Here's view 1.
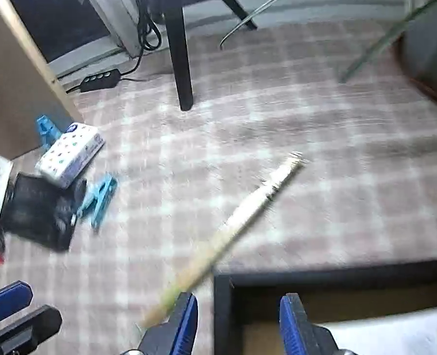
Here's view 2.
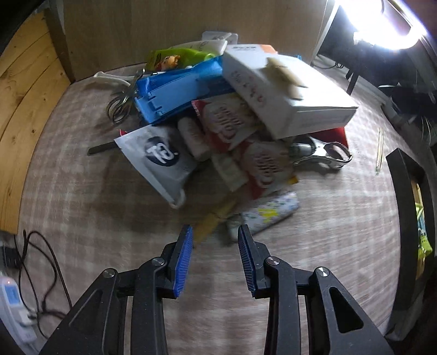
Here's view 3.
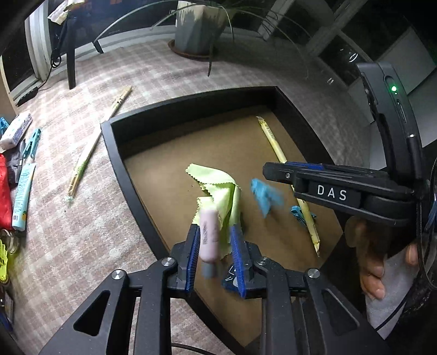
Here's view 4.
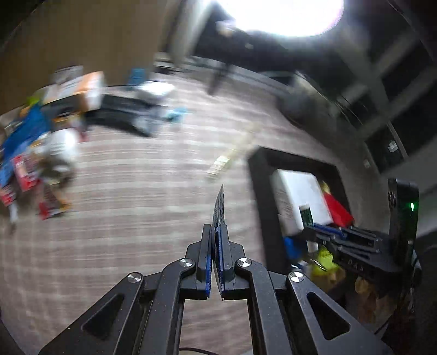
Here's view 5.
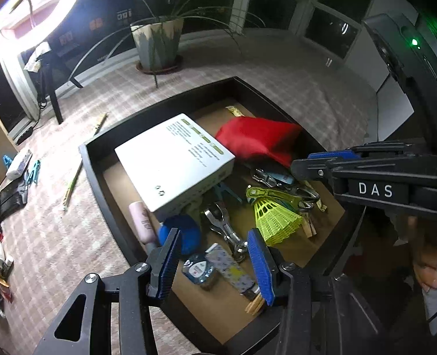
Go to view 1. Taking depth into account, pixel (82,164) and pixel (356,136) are 28.4 cm apart.
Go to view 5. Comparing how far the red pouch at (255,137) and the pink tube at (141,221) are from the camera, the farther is the red pouch.
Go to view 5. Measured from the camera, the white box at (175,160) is 21.2 cm away.
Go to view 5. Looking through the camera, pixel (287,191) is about 23.8 cm away.
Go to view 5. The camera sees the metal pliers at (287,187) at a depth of 24.6 cm.
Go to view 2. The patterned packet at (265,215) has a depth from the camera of 15.7 cm.
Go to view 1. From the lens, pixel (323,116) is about 27.6 cm away.
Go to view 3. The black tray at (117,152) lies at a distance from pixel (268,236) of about 21.1 cm.
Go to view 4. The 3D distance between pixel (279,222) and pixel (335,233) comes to 9.2 cm.
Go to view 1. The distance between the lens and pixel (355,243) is 21.8 cm.
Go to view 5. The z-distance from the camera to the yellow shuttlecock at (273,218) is 19.4 cm.
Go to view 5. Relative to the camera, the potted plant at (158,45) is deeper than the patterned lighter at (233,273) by 13.1 cm.
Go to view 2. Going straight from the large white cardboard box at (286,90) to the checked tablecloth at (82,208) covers 23.8 cm.
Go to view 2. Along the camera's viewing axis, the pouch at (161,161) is 14.6 cm out.
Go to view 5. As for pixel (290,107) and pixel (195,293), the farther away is pixel (290,107).
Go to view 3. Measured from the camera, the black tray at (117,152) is 14.5 cm away.
